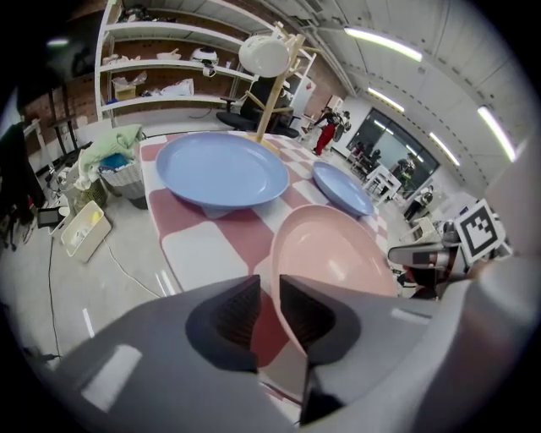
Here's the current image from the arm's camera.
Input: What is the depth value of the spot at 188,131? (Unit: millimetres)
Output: 1315
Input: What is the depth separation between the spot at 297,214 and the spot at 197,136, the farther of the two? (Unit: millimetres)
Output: 80
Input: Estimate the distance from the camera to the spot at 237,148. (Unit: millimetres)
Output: 296
